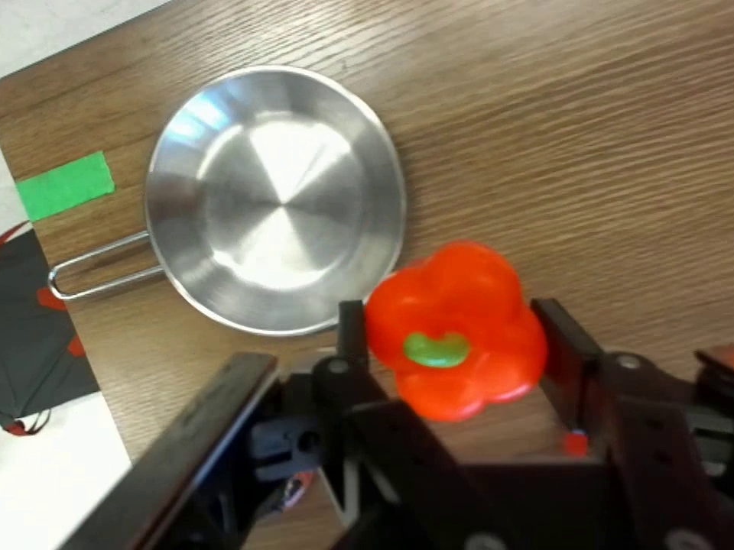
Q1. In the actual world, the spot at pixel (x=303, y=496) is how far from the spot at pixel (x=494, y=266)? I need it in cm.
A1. about 25.8 cm

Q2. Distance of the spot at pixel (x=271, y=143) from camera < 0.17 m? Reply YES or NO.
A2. NO

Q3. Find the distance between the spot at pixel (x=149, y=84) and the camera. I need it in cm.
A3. about 32.0 cm

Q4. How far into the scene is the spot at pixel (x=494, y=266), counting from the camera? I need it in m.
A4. about 0.170 m

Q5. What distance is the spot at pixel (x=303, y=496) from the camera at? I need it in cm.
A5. about 36.6 cm

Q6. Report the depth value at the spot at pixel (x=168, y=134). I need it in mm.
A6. about 295 mm

